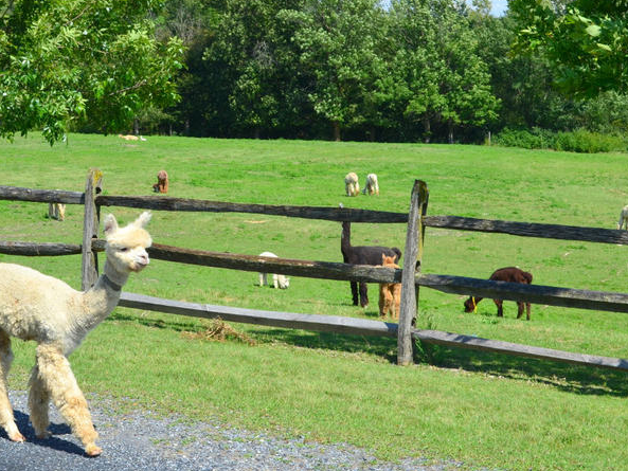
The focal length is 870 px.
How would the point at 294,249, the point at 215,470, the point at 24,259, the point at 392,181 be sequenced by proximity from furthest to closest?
the point at 392,181, the point at 294,249, the point at 24,259, the point at 215,470

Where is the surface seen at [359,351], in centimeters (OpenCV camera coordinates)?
(62, 159, 1197)

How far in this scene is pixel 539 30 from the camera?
12.1 m

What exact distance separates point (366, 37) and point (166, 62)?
5929cm

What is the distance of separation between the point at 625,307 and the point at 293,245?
1810cm

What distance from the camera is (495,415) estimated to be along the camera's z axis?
8688 millimetres

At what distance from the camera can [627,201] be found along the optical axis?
4033 cm

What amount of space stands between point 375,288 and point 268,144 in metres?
35.6

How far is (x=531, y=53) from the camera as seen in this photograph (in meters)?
12.4

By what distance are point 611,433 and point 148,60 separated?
11.6 meters

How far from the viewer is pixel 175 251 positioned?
12366 mm

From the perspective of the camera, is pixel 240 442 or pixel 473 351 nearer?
pixel 240 442

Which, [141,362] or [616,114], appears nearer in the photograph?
[141,362]

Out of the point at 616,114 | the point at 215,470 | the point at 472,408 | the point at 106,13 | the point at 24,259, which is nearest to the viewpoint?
the point at 215,470

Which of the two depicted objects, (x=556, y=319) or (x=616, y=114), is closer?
(x=556, y=319)

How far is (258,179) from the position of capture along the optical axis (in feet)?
135

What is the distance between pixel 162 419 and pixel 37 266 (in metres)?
14.6

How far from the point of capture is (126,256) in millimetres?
6662

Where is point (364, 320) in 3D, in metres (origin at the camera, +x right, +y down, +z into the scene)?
(0.67, 1.12, 11.57)

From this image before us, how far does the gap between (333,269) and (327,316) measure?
65cm

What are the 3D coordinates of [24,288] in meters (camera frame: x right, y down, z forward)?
(-2.39, 0.44, 7.06)

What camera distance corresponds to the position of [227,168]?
43.9 meters

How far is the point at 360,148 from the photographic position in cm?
5425
